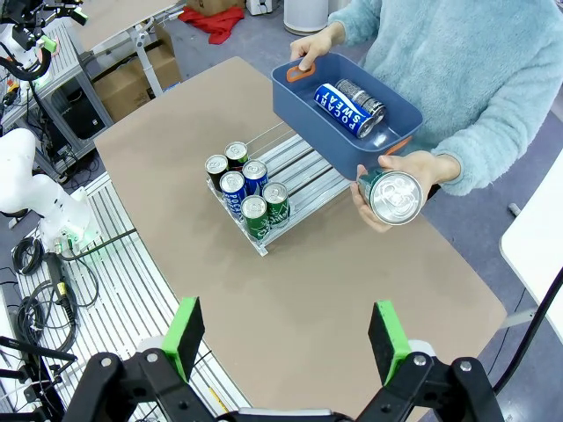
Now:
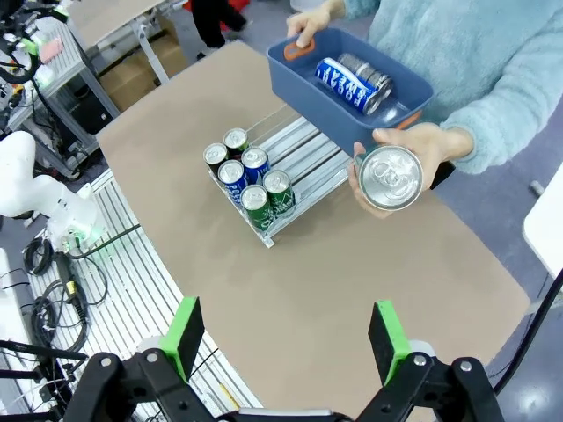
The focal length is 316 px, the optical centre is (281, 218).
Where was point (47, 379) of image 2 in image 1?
[32, 379]
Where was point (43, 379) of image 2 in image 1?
[28, 379]
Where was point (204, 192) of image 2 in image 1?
[201, 200]
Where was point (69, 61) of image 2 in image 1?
[66, 63]
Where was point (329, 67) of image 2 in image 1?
[327, 92]
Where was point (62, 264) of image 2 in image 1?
[53, 264]
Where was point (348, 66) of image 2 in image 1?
[345, 92]
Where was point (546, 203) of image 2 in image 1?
[524, 222]
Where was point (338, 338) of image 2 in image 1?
[328, 343]
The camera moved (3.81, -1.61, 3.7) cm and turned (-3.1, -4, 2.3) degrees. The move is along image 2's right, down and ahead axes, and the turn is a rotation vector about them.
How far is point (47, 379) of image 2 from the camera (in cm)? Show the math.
Match in image 1: (32, 379)
Lens distortion: too large to triangulate
Depth ≈ 70.7 cm
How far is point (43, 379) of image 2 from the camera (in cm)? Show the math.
Match in image 1: (28, 379)
Lens distortion: too large to triangulate
Depth ≈ 69.6 cm
